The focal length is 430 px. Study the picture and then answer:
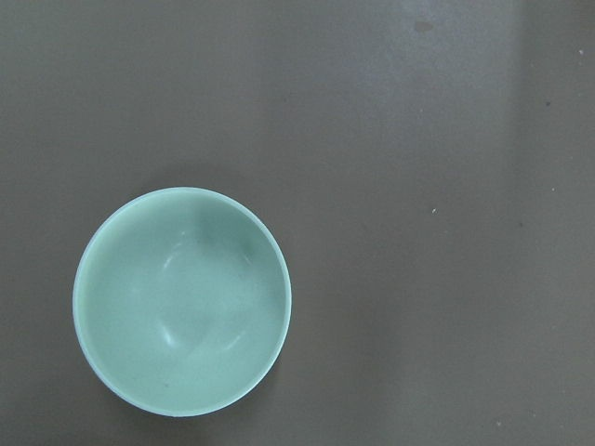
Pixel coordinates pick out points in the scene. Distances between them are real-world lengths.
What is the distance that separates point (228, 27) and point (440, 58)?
0.16m

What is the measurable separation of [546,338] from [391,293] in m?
0.10

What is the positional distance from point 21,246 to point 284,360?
219 mm

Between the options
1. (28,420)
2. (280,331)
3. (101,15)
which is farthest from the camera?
(101,15)

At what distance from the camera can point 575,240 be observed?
0.949 ft

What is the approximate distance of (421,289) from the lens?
297 millimetres

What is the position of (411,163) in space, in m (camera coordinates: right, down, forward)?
(0.080, -0.042, 0.305)

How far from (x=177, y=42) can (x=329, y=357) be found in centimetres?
26.1

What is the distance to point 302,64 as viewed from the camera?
319 mm

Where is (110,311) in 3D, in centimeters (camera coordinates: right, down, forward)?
(-12.4, 5.9, 28.3)

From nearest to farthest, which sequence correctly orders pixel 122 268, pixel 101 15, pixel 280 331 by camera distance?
1. pixel 280 331
2. pixel 122 268
3. pixel 101 15

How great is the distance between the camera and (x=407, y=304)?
297mm

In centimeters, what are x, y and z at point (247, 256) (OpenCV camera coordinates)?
(-3.5, 2.4, 29.6)

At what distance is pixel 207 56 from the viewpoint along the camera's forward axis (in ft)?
1.07

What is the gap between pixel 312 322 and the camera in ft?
0.99

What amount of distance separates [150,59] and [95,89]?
4.9 centimetres

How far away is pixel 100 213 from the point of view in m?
0.33

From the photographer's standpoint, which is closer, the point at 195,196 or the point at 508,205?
the point at 195,196

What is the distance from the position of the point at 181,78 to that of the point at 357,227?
0.17 m

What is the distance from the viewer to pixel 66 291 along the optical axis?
12.67 inches

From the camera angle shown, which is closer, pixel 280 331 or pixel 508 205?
pixel 280 331

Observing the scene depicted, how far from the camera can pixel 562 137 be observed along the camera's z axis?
0.970ft
